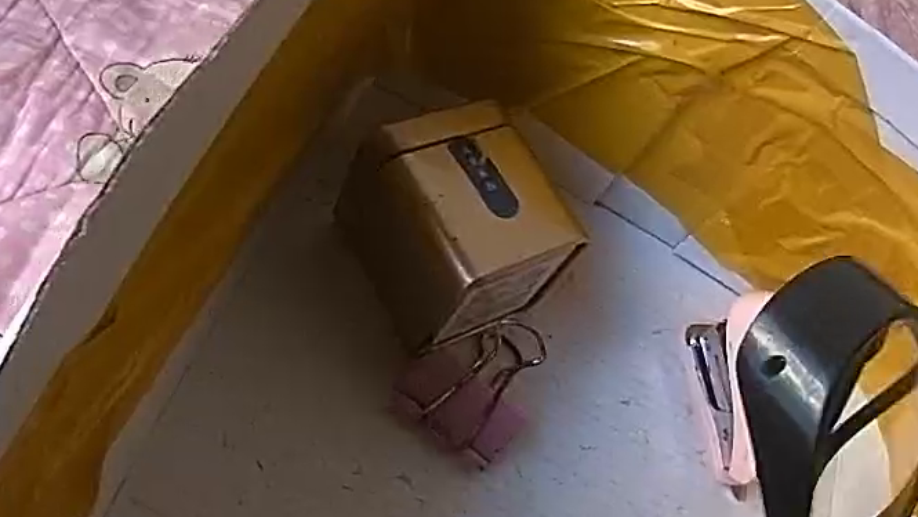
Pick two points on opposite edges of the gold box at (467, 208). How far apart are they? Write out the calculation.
True size ≈ 5.7 cm
Edge pixels: (365, 267), (540, 167)
Size in pixels = √((540 - 365)² + (267 - 167)²) = 202 px
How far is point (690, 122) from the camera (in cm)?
24.9
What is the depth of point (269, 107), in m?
0.176
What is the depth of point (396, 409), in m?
0.239
